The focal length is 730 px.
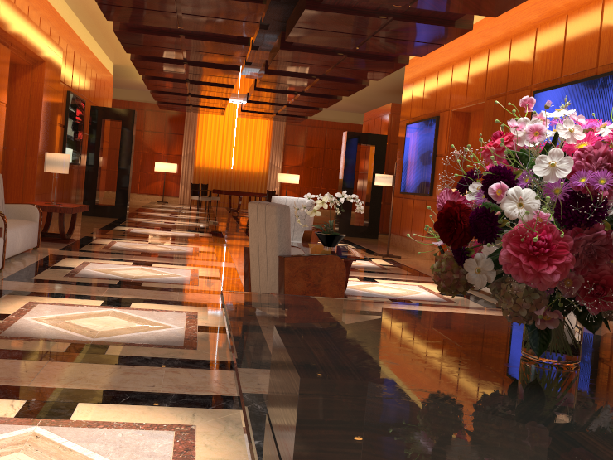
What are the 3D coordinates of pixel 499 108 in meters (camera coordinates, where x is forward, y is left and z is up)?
(10.51, -2.78, 1.75)

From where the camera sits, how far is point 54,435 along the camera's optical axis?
121 inches

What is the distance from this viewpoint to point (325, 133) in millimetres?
28893

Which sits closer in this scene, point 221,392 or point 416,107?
point 221,392

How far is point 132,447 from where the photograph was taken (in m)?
3.02

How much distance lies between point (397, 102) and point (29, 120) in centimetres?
1510

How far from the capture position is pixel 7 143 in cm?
1162

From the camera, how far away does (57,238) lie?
10645 mm

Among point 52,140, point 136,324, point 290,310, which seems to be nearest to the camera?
point 290,310

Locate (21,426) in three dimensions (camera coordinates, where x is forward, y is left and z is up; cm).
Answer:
(314, 121, -83)

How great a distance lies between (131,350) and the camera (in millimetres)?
4625

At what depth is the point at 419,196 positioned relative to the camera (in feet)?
46.0

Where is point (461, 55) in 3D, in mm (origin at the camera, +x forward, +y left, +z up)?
(12326, -2627, 2957)

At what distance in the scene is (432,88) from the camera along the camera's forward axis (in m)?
13.7

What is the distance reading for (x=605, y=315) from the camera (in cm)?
168

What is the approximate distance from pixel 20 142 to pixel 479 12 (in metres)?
7.40

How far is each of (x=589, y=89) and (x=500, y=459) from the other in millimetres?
7673

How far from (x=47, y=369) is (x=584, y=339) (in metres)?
2.94

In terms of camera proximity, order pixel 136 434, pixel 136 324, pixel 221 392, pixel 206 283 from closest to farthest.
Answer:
pixel 136 434, pixel 221 392, pixel 136 324, pixel 206 283

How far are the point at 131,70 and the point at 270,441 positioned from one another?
2265cm

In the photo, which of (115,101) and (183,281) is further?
(115,101)

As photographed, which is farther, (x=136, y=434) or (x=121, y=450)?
(x=136, y=434)

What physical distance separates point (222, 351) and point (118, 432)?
5.48 feet
